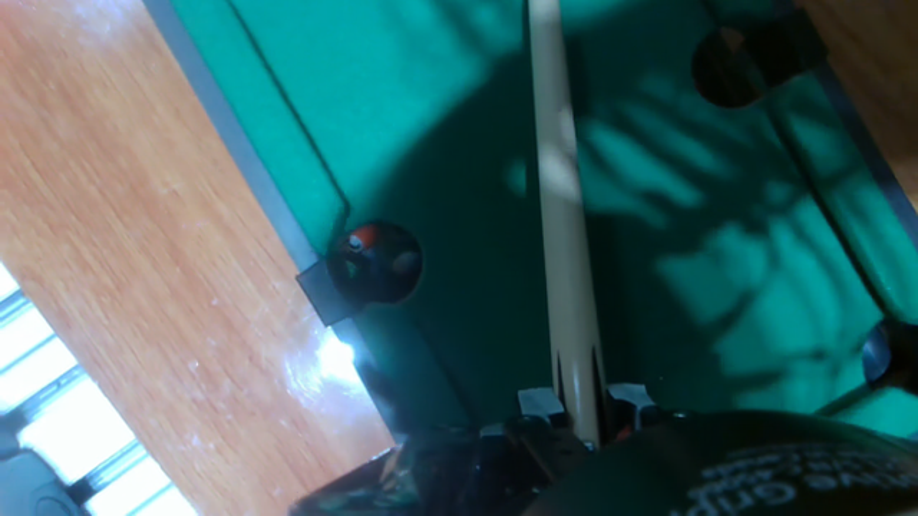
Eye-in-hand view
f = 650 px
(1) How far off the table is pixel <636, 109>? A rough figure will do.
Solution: Approximately 53 millimetres.
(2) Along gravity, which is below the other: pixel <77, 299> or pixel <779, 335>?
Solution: Pixel <77, 299>.
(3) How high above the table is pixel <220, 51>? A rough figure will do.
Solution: Approximately 70 millimetres.
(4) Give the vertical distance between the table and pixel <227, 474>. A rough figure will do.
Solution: Approximately 0 millimetres.
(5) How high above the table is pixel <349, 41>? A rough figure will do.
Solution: Approximately 54 millimetres.
